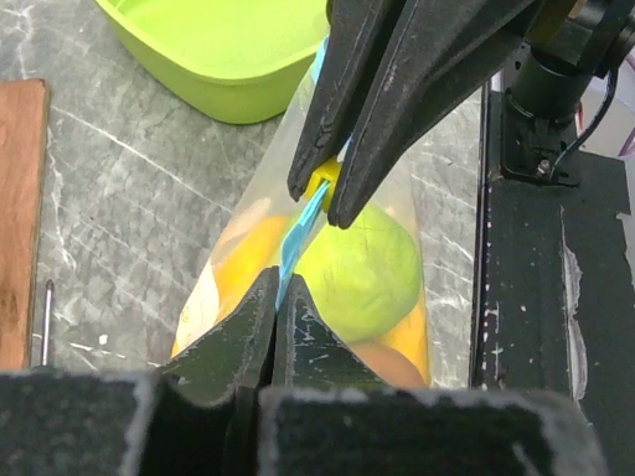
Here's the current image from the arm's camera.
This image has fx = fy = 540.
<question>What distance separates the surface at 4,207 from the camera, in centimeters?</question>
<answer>41.6 cm</answer>
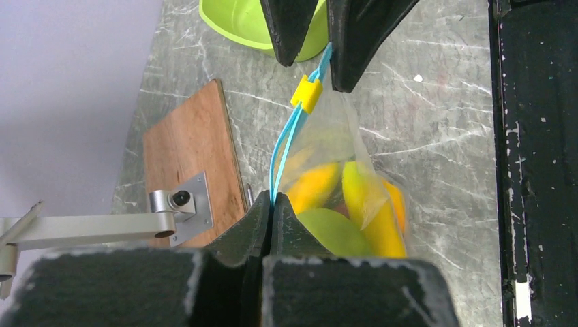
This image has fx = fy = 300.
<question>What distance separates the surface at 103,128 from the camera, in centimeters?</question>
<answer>65.4 cm</answer>
